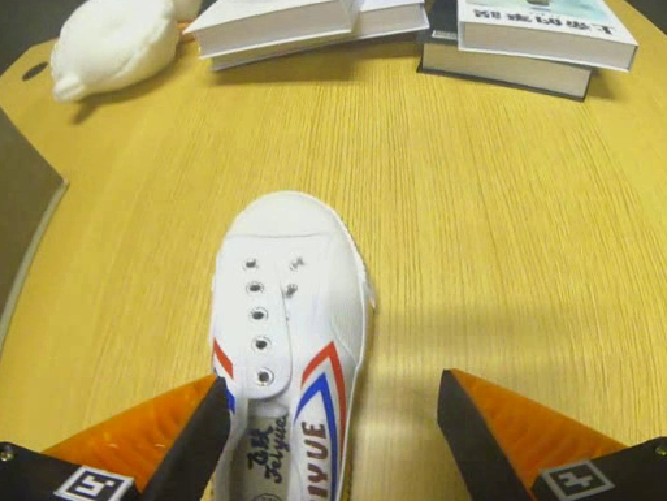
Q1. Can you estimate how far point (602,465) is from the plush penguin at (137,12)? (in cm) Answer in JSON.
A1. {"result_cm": 54.9}

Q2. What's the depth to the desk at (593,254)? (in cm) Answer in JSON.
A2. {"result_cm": 24.5}

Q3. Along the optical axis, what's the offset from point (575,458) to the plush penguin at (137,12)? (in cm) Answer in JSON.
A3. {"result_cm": 28.7}

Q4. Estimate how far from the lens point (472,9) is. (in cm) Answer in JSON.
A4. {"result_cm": 31.0}

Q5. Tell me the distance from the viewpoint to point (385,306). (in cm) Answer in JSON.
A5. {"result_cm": 25.7}

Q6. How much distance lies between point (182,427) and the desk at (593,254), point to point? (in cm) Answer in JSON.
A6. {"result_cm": 26.0}

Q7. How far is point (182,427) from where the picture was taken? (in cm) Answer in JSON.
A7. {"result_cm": 11.1}

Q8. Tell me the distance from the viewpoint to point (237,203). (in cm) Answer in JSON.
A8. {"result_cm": 31.6}

